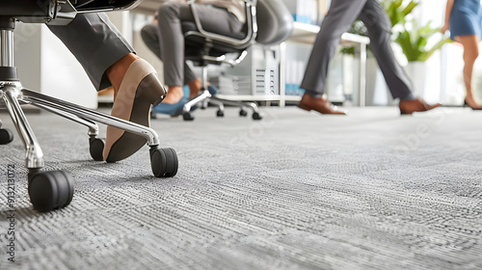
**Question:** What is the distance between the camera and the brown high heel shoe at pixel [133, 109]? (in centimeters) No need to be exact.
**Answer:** I'd say 172 cm.

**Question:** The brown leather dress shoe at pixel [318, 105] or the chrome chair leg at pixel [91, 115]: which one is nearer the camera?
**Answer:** The chrome chair leg, it seems.

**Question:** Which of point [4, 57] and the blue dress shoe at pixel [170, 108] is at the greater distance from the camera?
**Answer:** the blue dress shoe at pixel [170, 108]

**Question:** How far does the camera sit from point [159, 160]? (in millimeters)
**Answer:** The camera is 1639 mm from point [159, 160].

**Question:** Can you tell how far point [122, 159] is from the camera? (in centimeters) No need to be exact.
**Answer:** Maybe 183 cm.

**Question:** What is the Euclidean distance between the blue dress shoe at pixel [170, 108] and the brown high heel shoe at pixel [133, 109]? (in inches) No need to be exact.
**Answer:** Looks like 60 in.

